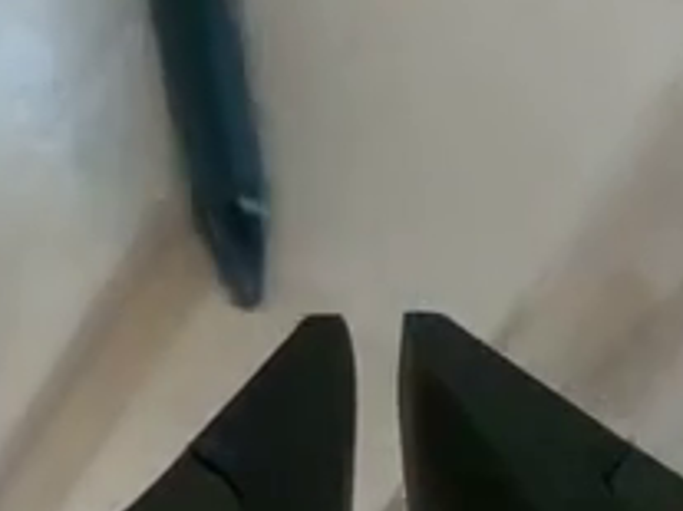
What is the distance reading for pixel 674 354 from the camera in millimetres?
137

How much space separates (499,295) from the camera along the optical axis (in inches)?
5.23

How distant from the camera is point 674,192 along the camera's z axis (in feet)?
0.439

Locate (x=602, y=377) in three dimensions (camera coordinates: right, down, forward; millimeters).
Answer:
(32, 15, 137)

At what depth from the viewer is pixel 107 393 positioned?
12.8 centimetres

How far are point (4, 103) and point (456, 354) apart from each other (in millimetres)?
60

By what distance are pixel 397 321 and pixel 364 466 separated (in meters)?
0.019

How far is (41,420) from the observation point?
0.419 feet

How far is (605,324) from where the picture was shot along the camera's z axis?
0.135 m

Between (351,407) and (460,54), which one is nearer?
(351,407)

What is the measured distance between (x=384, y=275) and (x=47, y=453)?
45 millimetres

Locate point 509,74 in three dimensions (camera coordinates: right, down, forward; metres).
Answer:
(0.020, -0.022, 0.128)

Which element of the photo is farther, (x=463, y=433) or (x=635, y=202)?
(x=635, y=202)

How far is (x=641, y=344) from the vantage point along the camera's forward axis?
137mm

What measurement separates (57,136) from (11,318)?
0.072 feet

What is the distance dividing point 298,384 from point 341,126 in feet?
0.153

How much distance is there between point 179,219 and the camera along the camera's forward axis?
0.413ft

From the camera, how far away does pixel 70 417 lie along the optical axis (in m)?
0.128

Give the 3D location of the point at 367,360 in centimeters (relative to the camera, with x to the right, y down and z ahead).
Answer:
(0.3, 1.3, 13.2)
